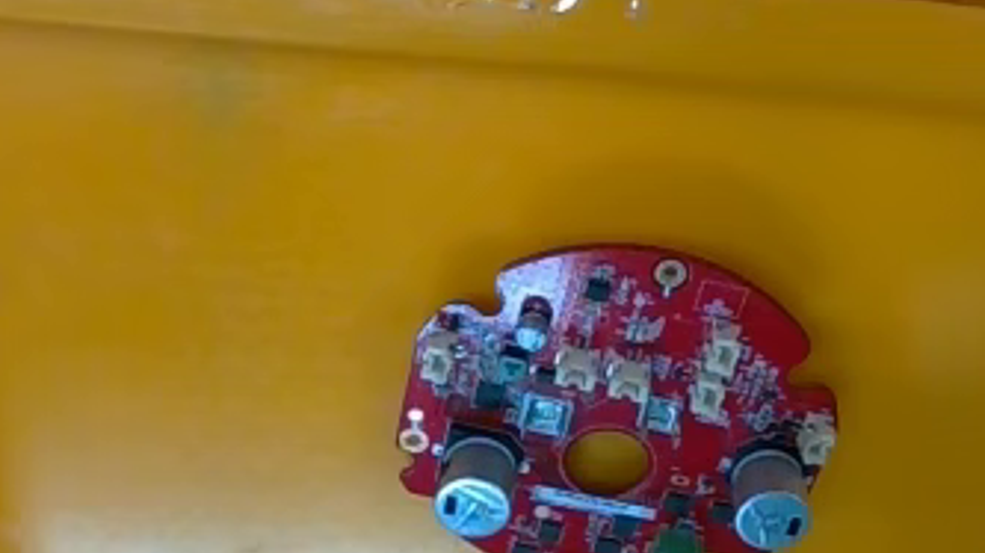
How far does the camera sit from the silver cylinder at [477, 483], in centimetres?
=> 23.8 cm from the camera.
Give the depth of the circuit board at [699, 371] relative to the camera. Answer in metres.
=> 0.241 m, roughly.
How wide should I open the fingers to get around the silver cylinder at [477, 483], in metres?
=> That'd be about 0.015 m.
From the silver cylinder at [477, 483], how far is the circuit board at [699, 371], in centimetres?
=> Roughly 5.1 cm in a straight line.
